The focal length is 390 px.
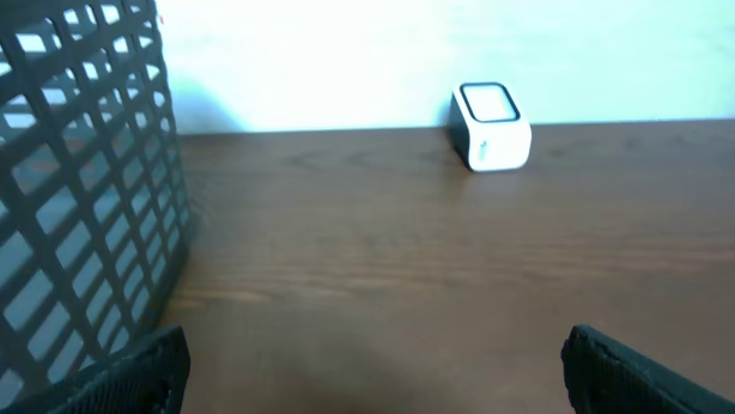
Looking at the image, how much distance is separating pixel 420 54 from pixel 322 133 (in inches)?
7.75

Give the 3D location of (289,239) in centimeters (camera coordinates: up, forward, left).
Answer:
(-3.6, 42.8, 8.6)

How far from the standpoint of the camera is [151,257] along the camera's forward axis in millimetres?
300

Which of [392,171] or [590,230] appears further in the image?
[392,171]

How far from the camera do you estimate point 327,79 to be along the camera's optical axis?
601 mm

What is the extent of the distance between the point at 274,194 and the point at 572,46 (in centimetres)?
51.1

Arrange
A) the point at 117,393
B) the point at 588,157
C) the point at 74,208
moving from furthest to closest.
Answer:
1. the point at 588,157
2. the point at 74,208
3. the point at 117,393

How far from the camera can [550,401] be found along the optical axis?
0.925 ft

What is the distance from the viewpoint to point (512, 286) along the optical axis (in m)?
0.373

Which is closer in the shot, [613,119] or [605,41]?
[605,41]

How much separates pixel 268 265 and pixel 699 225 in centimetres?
49.6

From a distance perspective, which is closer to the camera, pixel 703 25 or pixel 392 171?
pixel 392 171

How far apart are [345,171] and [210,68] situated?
0.257m

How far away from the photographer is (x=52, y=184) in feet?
0.615

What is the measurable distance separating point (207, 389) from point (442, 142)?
0.468 meters

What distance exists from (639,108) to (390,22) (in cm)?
47.3

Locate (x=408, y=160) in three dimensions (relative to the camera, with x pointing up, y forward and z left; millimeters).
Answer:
(67, 569, -60)

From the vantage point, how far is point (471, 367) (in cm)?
30.4

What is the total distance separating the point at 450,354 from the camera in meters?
0.314

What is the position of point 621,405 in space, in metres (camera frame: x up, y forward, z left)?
(-0.036, 0.069, -0.047)

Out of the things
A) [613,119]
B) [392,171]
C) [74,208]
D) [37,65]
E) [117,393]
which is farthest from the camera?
[613,119]

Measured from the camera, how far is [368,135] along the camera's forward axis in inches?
24.97

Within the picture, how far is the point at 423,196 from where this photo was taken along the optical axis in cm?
49.5
